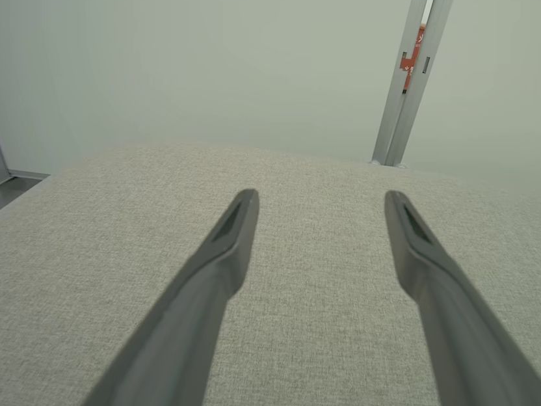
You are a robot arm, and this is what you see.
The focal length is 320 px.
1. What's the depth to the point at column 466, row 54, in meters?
0.611 meters, roughly.
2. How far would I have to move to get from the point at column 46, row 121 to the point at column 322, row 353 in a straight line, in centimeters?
My estimate is 90.8 centimeters.
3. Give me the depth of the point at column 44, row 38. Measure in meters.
Looks like 0.721 meters.
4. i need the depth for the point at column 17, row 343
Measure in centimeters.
21.7 centimeters from the camera.
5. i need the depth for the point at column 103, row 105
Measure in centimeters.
Close to 79.2 centimeters.
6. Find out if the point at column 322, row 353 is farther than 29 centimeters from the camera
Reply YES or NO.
NO
